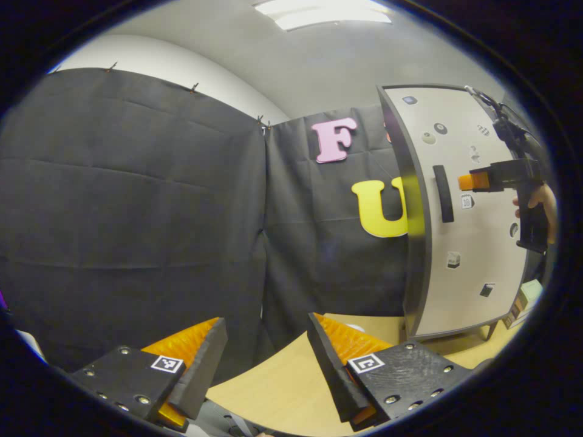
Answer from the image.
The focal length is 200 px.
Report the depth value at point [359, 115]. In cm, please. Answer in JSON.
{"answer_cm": 77.7}

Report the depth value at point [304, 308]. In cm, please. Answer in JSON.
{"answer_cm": 79.7}

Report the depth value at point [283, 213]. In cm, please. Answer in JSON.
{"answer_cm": 92.6}

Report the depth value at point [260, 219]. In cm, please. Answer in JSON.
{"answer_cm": 100.6}

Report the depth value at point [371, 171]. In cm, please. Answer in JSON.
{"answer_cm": 74.2}

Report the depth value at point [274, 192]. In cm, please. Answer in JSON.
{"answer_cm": 97.2}

